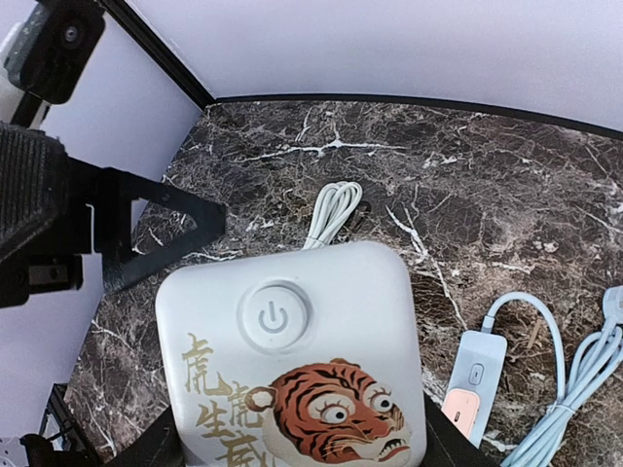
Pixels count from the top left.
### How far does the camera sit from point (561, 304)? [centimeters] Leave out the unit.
25.4

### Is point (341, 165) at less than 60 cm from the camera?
yes

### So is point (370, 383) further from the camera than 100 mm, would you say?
no

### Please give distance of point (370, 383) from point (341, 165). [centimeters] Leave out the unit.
40.1

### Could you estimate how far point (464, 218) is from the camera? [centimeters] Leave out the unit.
33.7

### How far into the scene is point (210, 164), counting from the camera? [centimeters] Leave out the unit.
56.6

